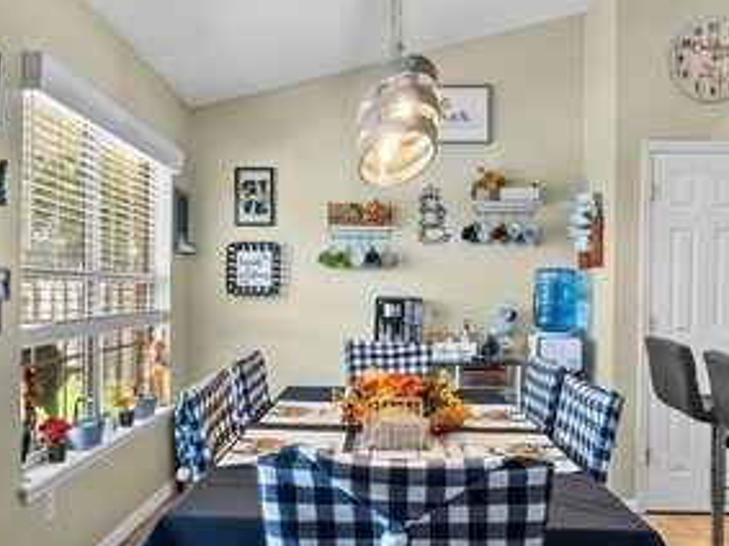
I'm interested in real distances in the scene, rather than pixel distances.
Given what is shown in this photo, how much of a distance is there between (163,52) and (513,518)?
3354mm

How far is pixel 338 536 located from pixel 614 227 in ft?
11.1

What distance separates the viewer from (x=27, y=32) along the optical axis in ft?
8.39

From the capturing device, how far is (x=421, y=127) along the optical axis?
2.18 metres

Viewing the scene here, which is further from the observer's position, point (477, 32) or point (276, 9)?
point (477, 32)

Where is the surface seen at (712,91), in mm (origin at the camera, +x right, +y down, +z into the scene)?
(1927, -1007, 4129)

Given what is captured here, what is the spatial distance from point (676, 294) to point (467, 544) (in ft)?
11.0

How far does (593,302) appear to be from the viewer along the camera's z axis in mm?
4431

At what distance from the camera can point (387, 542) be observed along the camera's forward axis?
1160 millimetres

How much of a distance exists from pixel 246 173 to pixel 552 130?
2.06 m

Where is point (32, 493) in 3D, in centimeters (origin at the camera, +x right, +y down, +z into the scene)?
(-120, 79, 254)

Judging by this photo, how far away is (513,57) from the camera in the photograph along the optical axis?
4862 mm

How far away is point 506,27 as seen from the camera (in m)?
4.79

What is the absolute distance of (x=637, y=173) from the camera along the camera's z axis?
13.5 ft

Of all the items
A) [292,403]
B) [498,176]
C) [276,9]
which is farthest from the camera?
[498,176]

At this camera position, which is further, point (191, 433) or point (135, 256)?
point (135, 256)

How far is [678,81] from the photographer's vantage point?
4.14 m

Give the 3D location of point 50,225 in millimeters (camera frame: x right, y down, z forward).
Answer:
(-1279, -192, 2899)

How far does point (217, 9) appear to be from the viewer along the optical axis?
136 inches

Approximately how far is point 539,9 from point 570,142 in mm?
863

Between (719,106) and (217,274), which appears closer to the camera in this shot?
(719,106)

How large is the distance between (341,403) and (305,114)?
2.88 m

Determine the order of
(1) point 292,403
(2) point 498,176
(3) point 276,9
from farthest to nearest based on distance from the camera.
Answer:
(2) point 498,176
(3) point 276,9
(1) point 292,403
